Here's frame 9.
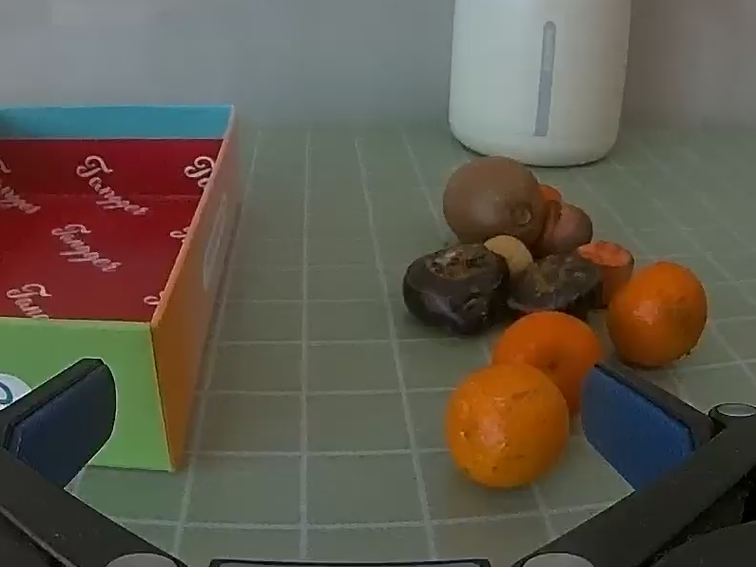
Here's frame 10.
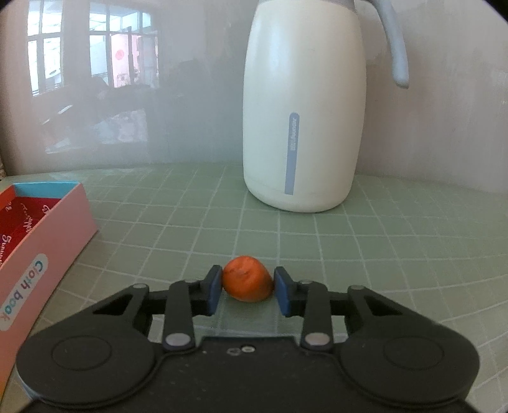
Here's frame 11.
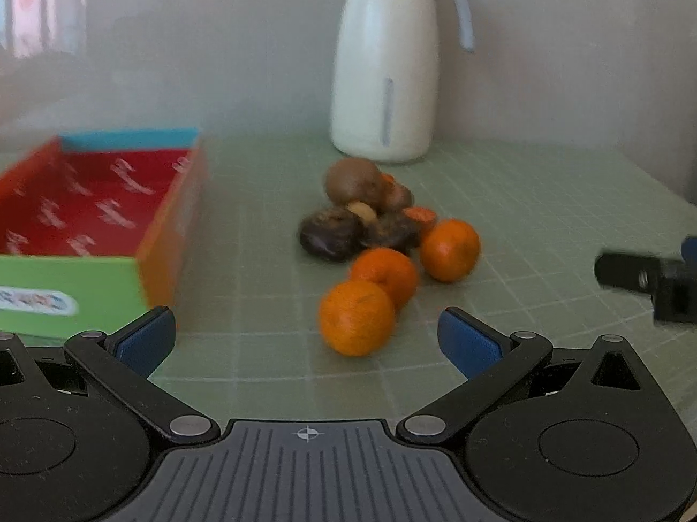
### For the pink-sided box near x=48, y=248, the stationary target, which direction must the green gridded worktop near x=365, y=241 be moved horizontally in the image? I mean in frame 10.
Left

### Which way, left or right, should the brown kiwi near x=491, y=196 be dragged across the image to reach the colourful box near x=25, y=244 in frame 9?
Left

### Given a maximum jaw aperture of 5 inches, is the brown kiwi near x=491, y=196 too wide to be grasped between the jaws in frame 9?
Nope

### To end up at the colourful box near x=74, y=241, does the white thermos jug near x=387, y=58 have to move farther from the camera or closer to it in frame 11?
Closer

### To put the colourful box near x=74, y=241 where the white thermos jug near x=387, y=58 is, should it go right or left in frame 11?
Right

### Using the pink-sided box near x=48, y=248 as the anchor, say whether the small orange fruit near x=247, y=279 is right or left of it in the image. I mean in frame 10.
Right

